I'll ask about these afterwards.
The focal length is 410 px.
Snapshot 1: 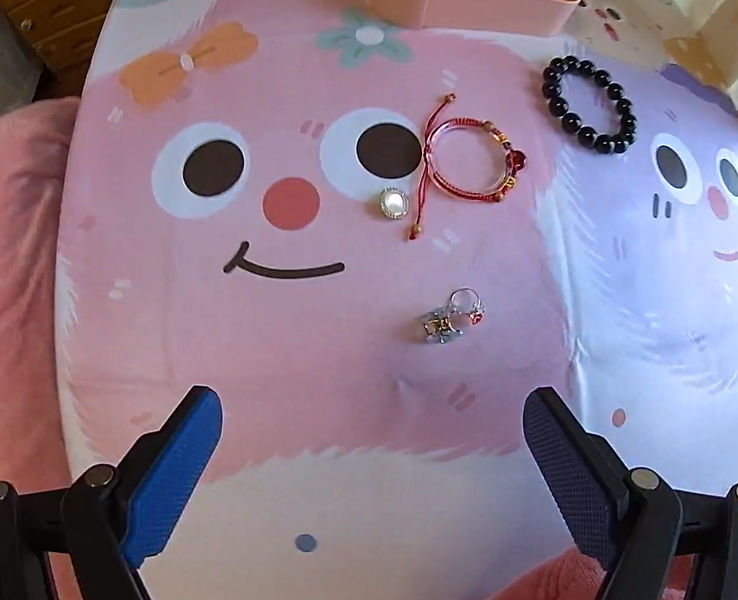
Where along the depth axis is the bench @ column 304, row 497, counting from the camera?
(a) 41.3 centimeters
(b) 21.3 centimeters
b

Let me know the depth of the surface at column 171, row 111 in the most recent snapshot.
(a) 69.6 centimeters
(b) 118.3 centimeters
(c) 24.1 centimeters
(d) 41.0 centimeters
c

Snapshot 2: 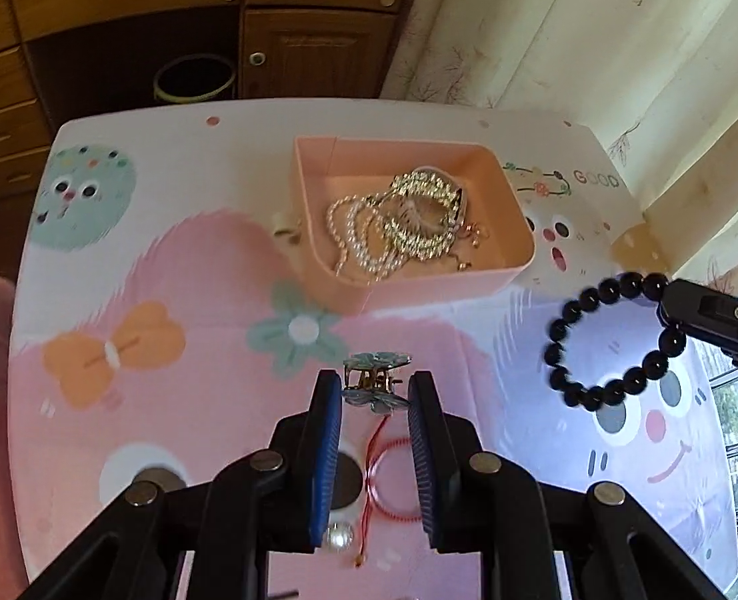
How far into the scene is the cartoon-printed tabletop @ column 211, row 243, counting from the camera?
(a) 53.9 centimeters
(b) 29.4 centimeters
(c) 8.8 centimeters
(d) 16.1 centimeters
b

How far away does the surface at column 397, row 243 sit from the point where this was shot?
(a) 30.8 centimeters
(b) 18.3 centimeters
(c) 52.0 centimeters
a

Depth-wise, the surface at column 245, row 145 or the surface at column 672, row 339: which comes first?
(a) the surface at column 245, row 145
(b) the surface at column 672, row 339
b

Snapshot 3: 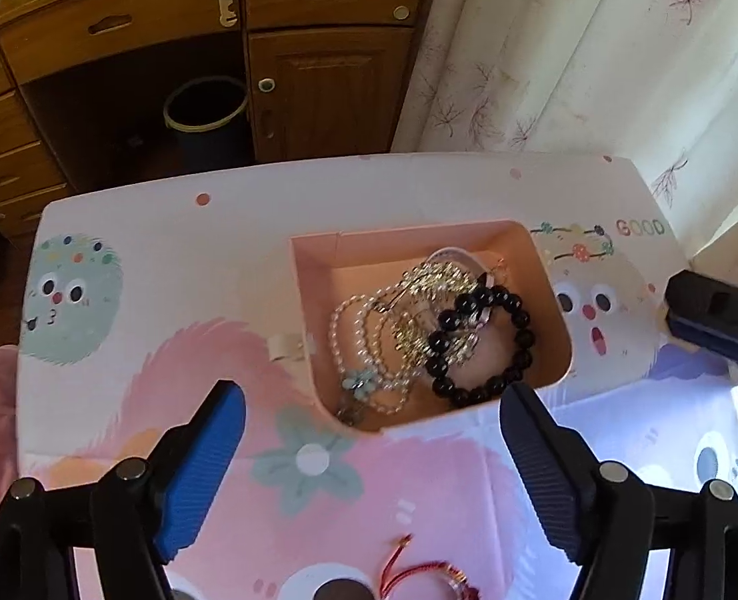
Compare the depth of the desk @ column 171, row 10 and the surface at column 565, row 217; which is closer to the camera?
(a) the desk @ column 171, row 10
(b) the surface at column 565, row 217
b

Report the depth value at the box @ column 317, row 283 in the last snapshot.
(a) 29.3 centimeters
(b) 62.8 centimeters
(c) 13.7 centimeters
a

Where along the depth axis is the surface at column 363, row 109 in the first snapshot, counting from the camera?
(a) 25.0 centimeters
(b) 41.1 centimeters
a

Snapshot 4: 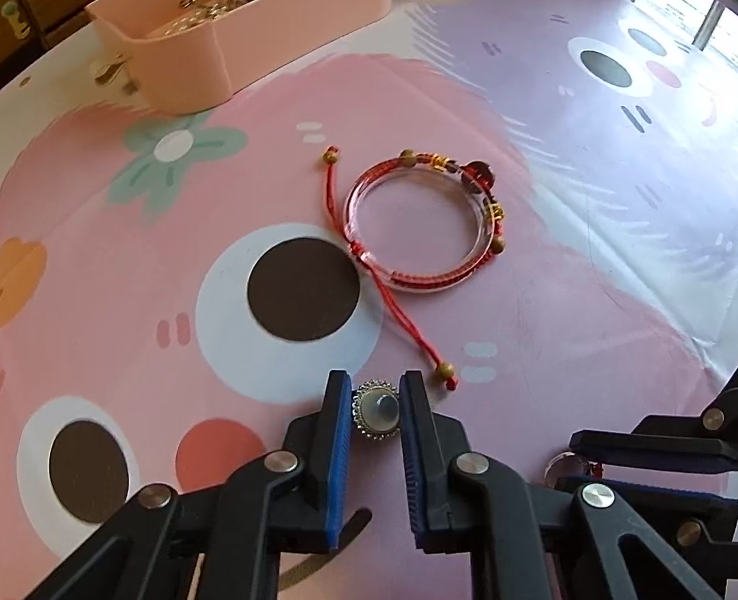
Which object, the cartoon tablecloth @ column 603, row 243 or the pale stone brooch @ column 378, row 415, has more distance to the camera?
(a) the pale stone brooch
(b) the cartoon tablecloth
b

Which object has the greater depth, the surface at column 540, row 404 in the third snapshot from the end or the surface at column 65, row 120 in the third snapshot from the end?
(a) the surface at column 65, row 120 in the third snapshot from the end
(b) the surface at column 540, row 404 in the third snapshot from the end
a

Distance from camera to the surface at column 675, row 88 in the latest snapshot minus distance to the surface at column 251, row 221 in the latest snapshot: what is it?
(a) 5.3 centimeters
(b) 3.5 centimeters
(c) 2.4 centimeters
a

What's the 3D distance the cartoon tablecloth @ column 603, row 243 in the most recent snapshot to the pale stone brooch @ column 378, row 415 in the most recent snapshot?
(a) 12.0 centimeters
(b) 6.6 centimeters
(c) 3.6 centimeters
a

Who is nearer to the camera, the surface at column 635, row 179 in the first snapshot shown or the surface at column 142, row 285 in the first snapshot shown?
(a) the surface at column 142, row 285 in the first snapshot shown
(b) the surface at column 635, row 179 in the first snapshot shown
a

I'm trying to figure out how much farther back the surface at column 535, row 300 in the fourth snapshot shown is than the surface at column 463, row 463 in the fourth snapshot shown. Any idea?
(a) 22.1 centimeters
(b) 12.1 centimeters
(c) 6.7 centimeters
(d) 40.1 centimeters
c

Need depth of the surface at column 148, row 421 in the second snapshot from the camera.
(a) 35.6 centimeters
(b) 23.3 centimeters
b

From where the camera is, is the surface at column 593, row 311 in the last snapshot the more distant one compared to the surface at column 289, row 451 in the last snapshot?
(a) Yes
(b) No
a

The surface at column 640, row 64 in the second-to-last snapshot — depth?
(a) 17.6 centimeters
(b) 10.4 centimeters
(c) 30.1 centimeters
c

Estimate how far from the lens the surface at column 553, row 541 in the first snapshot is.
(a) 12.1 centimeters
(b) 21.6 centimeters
b

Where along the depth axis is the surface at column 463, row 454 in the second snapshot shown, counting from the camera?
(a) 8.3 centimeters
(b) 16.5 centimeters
a

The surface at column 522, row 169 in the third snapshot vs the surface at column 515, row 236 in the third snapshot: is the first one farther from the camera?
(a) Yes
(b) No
a

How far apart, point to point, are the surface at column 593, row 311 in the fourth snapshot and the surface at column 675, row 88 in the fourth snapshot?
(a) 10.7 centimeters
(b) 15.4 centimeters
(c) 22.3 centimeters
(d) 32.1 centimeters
c

